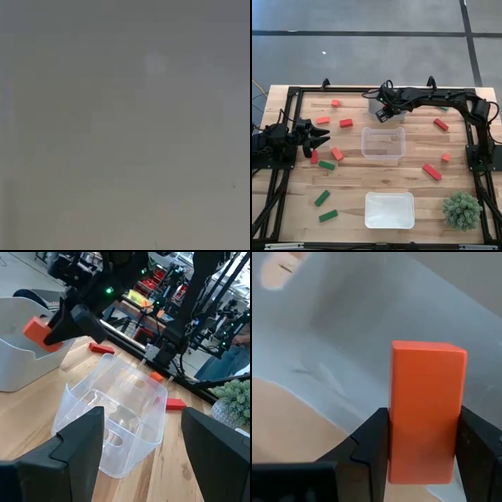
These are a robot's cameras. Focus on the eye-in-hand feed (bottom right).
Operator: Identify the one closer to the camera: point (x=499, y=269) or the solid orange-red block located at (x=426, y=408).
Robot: solid orange-red block located at (x=426, y=408)
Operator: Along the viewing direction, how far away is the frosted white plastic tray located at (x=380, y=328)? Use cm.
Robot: 17.8
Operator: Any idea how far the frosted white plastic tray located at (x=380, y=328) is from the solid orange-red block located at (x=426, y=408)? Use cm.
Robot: 10.5
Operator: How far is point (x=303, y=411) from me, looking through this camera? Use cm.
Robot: 17.9
